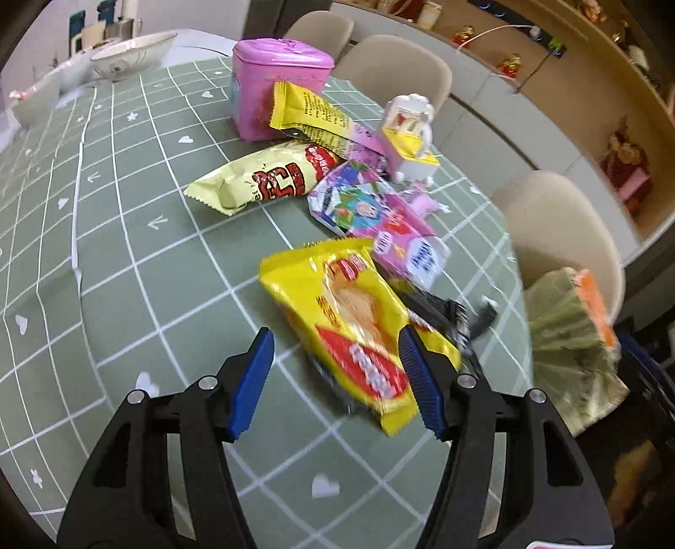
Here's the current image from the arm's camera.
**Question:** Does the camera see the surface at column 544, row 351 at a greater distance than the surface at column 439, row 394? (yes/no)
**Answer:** yes

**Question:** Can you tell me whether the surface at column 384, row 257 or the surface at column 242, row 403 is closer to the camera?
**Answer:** For the surface at column 384, row 257 versus the surface at column 242, row 403, closer to the camera is the surface at column 242, row 403.

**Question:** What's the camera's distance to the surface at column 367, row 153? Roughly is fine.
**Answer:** Measured from the camera, the surface at column 367, row 153 is 214 mm away.

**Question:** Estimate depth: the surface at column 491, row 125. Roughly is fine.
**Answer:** From where the picture was taken, the surface at column 491, row 125 is about 696 mm away.

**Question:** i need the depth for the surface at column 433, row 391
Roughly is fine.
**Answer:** The range from the camera to the surface at column 433, row 391 is 74 mm.

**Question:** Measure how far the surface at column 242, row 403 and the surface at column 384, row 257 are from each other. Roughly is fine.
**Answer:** Measured in 3D, the distance from the surface at column 242, row 403 to the surface at column 384, row 257 is 128 mm.

